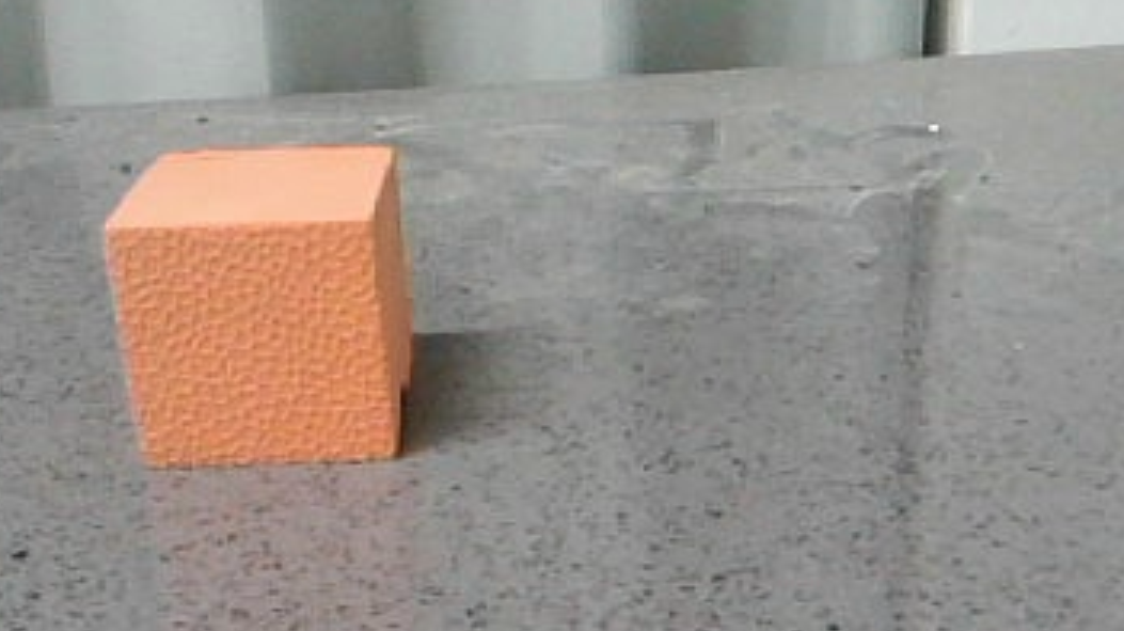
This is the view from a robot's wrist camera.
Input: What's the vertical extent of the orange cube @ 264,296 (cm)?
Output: 5.9
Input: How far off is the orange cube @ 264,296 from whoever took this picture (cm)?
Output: 35.4
